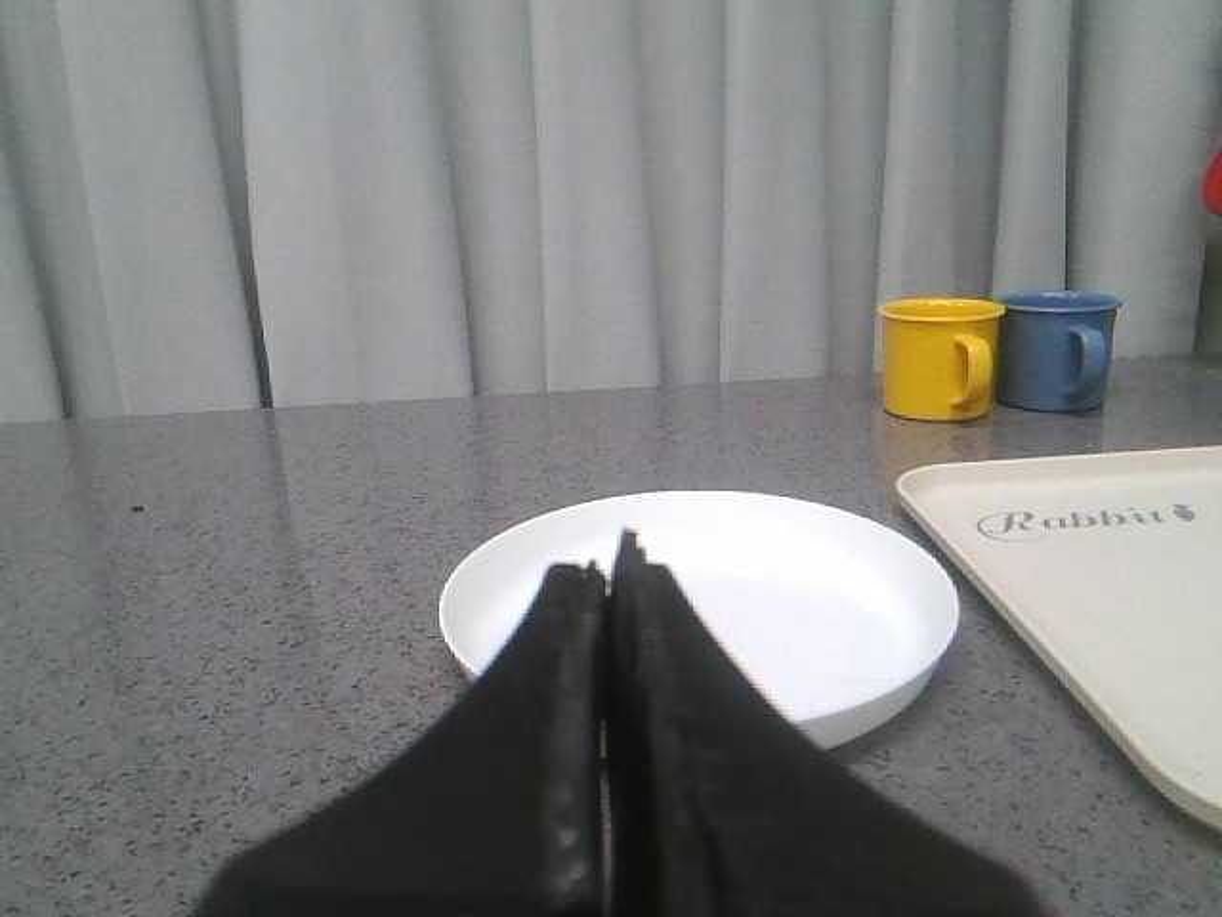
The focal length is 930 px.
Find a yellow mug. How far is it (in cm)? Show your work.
Position in the image: (940, 342)
Endpoints: (884, 359), (995, 359)
Size in pixels = 995 - 884 = 111 px
Actual size ≈ 7.2 cm
Distance = focal length × actual size / size in pixels = 930 × 7.2 / 111 = 60.3 cm
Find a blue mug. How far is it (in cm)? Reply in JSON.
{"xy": [1054, 348], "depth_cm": 59.9}
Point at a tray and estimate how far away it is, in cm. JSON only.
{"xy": [1093, 553], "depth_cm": 39.4}
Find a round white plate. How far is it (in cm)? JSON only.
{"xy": [833, 612], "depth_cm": 36.0}
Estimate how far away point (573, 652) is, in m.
0.095
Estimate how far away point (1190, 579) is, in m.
0.366
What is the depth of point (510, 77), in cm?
67.7
